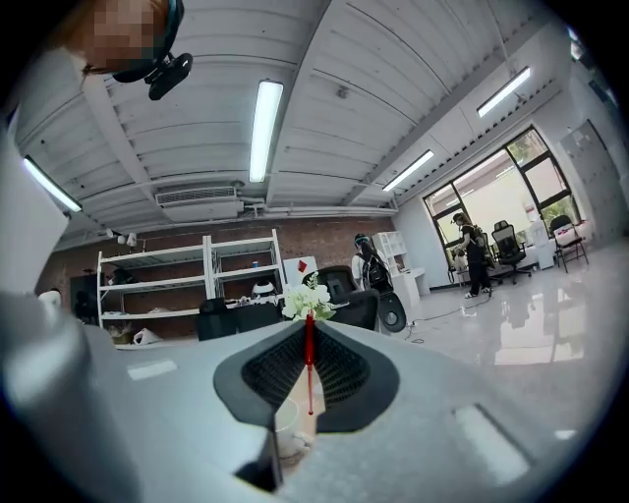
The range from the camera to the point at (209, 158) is 1579mm.
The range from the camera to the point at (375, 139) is 1874mm.
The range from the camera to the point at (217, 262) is 2244mm.
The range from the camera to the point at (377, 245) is 3481mm.
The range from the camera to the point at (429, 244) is 3263mm.
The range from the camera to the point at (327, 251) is 3166mm.
